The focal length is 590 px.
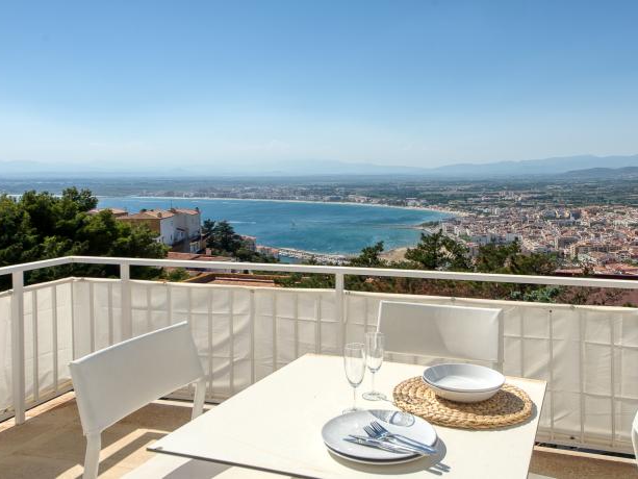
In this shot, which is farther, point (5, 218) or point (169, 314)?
point (5, 218)

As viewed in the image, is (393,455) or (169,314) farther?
(169,314)

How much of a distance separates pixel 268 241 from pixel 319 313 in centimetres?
2215

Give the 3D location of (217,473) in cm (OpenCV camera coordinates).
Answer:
(-29, 66, 167)

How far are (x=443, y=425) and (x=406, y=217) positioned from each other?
65.0 ft

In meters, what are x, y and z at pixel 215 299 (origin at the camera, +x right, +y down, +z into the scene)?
(-0.58, 0.34, 3.34)

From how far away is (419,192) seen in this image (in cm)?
2345

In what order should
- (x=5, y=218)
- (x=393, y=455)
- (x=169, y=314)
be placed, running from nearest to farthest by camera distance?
1. (x=393, y=455)
2. (x=169, y=314)
3. (x=5, y=218)

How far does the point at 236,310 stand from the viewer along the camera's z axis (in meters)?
3.32

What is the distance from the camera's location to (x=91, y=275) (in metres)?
13.2

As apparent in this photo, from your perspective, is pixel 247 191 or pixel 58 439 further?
pixel 247 191

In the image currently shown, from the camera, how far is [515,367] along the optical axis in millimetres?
2866

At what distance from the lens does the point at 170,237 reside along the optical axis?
934 inches

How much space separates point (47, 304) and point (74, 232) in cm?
1447

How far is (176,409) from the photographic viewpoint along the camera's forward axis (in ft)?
11.1

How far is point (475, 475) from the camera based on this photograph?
1138 millimetres

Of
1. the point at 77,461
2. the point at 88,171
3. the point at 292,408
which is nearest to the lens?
the point at 292,408

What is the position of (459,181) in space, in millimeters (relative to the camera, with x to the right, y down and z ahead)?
(5988, -2464, 25362)

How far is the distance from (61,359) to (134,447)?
96 cm

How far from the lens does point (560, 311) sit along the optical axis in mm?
2777

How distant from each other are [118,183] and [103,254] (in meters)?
12.8

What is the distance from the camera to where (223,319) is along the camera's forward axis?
3.35 metres

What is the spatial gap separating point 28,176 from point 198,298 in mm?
29289
